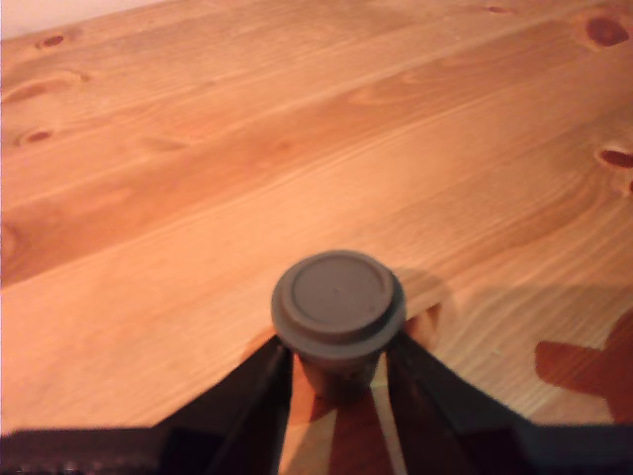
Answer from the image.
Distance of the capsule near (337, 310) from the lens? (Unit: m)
About 0.10 m
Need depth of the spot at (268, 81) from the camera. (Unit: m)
About 0.27 m
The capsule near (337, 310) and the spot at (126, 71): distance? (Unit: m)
About 0.25 m
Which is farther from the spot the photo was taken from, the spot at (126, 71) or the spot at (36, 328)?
The spot at (126, 71)
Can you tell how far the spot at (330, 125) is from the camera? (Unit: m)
About 0.24 m
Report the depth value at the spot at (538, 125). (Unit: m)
About 0.23 m
